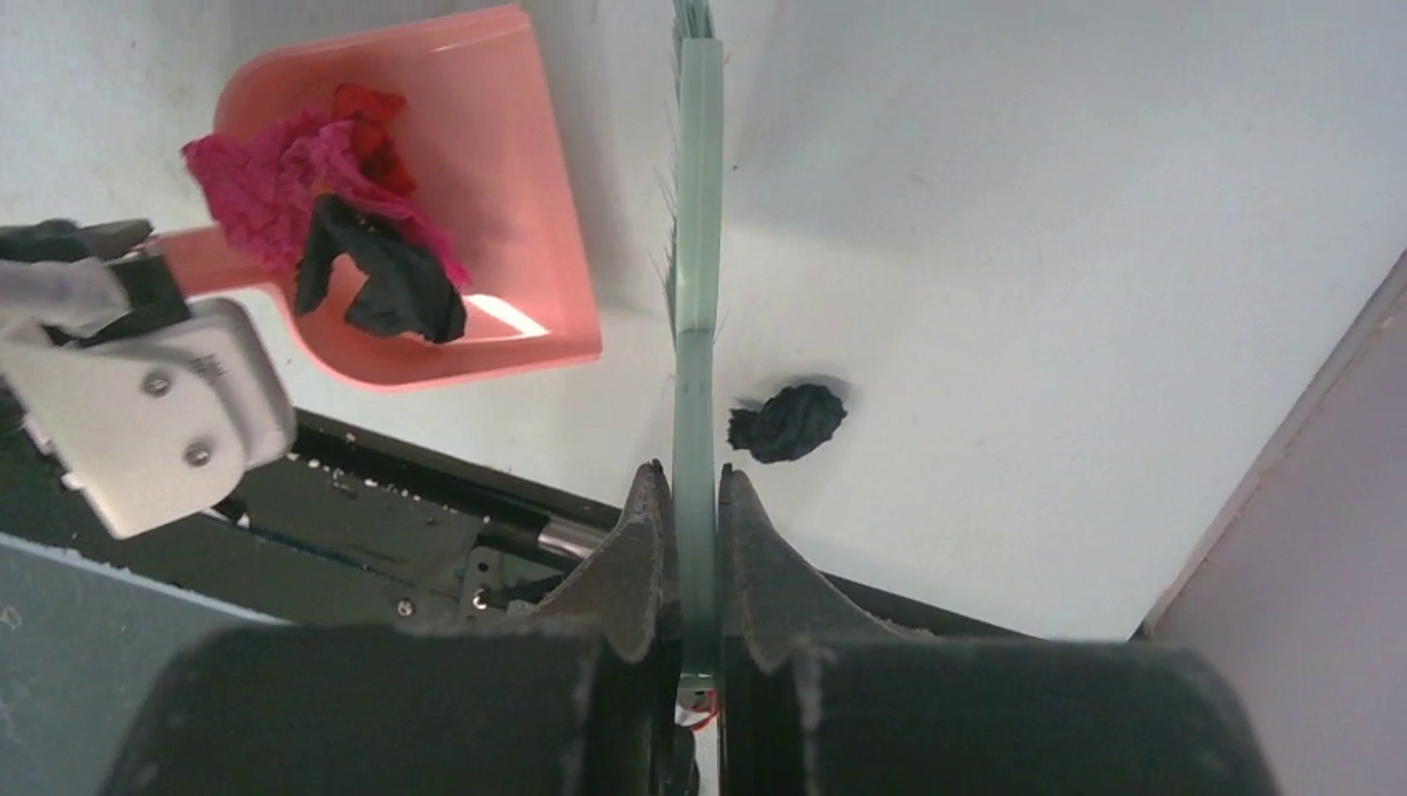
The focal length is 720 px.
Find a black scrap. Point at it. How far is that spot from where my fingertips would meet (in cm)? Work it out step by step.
Where the fingertips would meet: at (701, 479), depth: about 14.9 cm
Black scrap: at (787, 420), depth: about 34.7 cm
Ahead = object depth - fingertip depth = 34.7 - 14.9 = 19.8 cm
Right of the fingertips: about 3.9 cm
Down from the fingertips: about -0.6 cm
Total distance = sqrt(ahead^2 + right^2 + down^2) = sqrt(19.8^2 + 3.9^2 + (-0.6)^2) = 20.2 cm
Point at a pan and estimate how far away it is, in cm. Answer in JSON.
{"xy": [500, 199], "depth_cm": 30.9}
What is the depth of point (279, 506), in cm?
40.8
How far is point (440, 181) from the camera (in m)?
0.30
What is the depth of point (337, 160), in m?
0.26
